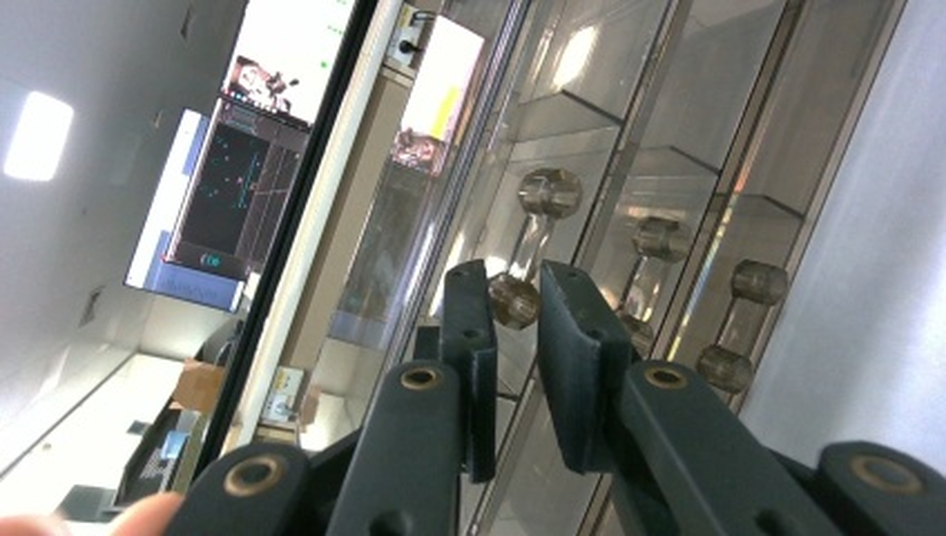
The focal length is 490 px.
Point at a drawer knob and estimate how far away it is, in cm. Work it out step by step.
Location: (514, 300)
Edge pixels: (508, 327), (558, 167)
Apparent size = sqrt((558 - 508)^2 + (327 - 167)^2) = 168 px
Physical size: about 3.3 cm
Depth = focal length * physical size / apparent size = 490 * 3.3 / 168 = 9.6 cm
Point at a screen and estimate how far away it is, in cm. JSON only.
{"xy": [230, 177], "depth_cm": 155.9}
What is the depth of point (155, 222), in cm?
274.6
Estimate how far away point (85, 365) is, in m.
2.900
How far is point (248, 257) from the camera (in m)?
1.578
